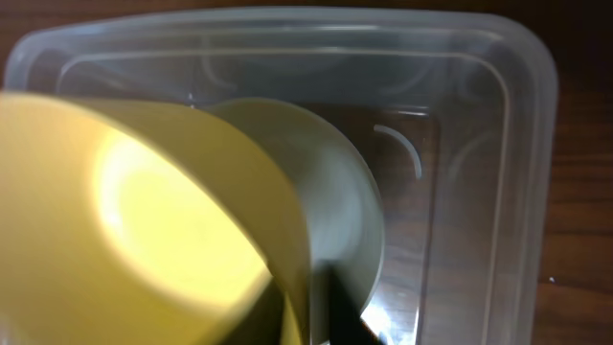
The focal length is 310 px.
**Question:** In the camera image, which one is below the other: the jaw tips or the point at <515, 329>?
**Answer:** the point at <515, 329>

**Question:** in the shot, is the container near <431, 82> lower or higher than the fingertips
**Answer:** higher

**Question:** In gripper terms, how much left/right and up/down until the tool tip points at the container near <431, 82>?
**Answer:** right: 6.9 cm / up: 4.5 cm

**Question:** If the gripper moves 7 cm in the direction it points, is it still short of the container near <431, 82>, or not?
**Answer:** yes

